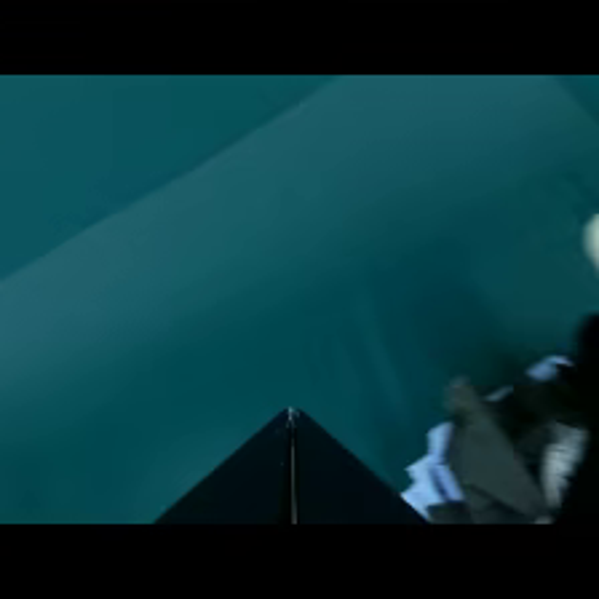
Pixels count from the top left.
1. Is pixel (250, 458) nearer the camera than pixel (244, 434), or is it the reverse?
pixel (250, 458)
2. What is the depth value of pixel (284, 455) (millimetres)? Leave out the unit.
139
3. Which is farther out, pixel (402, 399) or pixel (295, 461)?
pixel (402, 399)
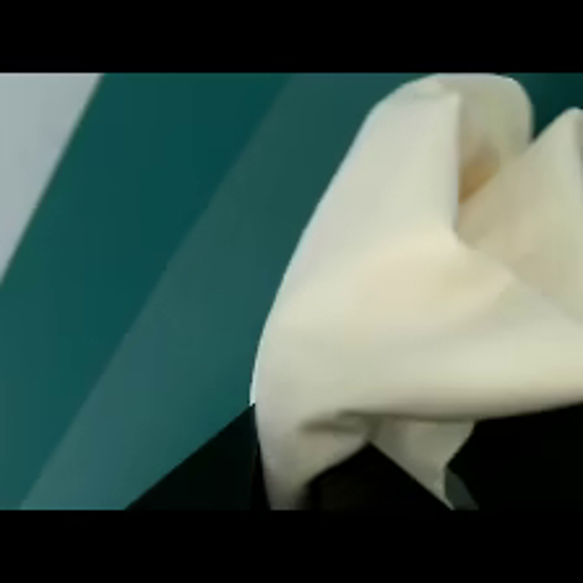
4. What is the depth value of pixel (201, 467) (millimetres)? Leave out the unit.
130
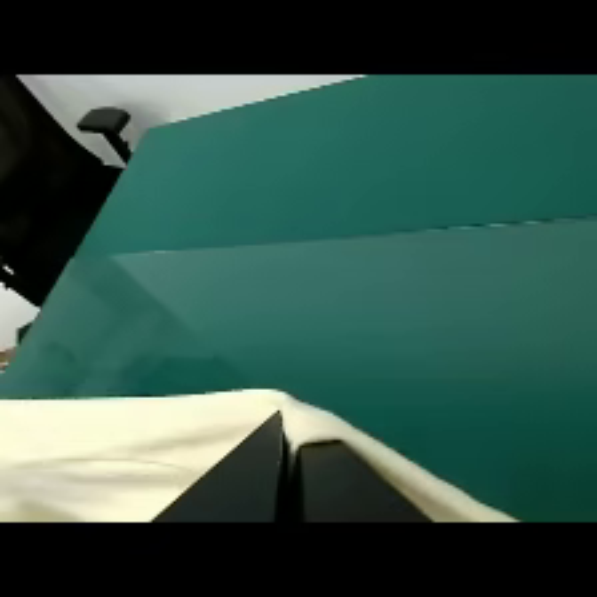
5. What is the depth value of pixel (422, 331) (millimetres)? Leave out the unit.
602
